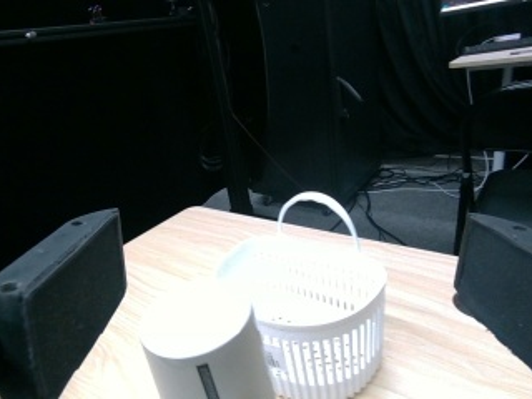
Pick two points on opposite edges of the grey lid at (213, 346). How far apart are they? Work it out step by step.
True span ≈ 5.1 cm
Edge pixels: (149, 362), (259, 335)
Apparent span = √((259 − 149)² + (362 − 335)²) = 113 px
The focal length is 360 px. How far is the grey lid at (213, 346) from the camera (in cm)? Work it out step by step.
Distance = focal length × true span / apparent span = 360 × 5.1 / 113 = 16.2 cm
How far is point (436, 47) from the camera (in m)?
1.91
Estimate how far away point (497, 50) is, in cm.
138.1
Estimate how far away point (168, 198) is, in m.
1.68
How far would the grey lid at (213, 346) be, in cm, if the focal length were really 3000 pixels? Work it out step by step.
Distance = focal length × true span / apparent span = 3000 × 5.1 / 113 = 135.4 cm
